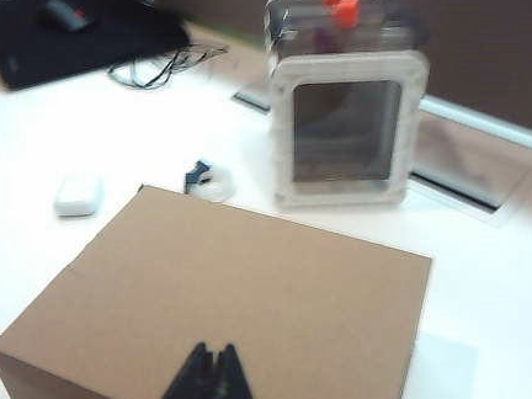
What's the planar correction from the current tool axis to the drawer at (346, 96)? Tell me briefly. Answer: The gripper should go 7.1 cm right and 14.2 cm down.
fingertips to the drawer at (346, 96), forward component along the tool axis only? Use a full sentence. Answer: The axial distance from the jaws to the drawer at (346, 96) is 39.6 cm.
